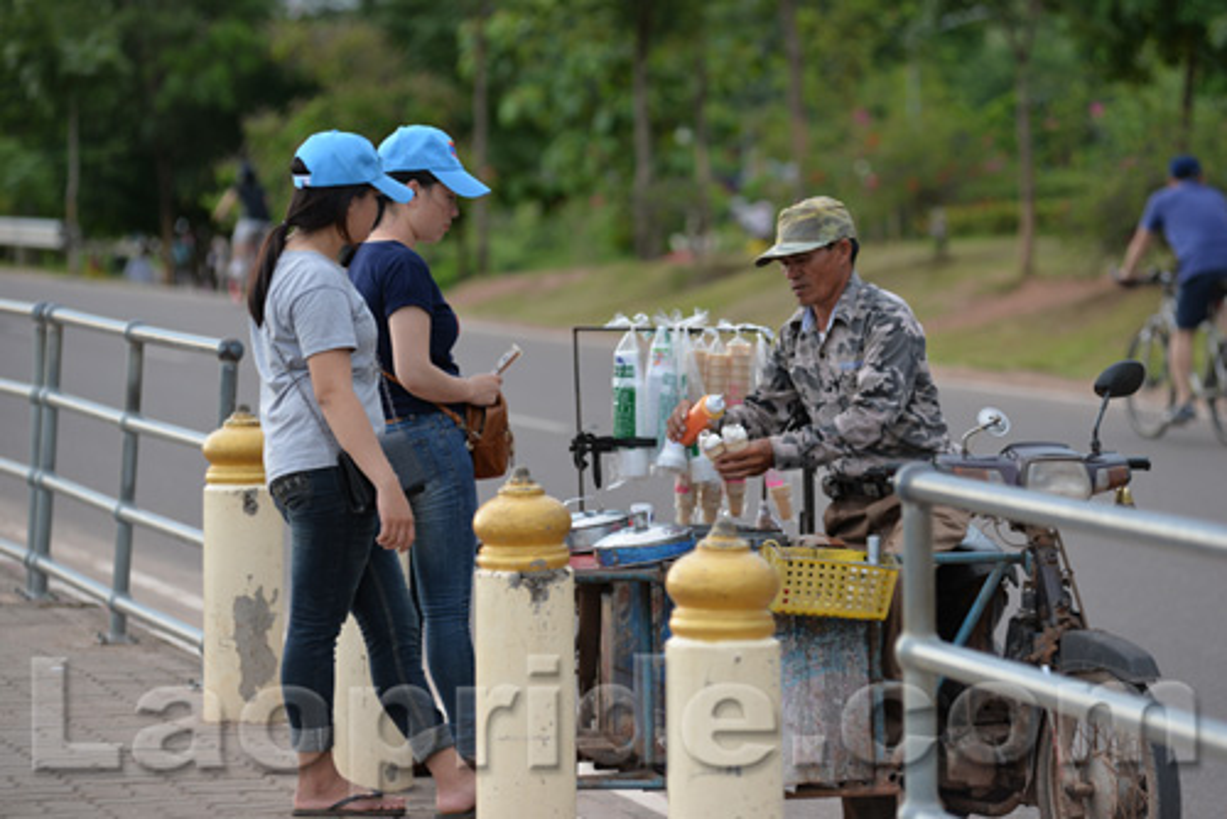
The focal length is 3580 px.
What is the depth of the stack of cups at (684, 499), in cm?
1020.7
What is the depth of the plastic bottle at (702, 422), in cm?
965.5
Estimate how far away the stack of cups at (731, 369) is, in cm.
1028.6
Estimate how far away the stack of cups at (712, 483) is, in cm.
1015.5
